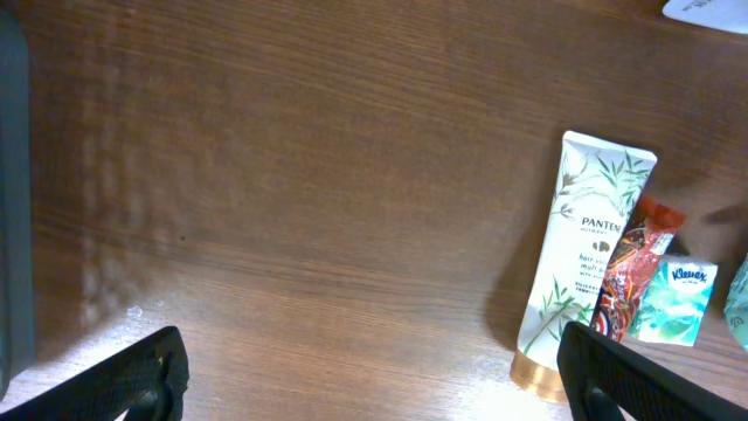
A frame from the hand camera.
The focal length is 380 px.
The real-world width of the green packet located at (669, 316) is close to 5.0 centimetres.
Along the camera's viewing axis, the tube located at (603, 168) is 29.6 centimetres out.
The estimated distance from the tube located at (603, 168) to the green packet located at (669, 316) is 13.9 centimetres.
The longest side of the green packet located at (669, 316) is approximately 7.7 centimetres.
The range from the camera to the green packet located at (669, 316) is 31.3 centimetres.
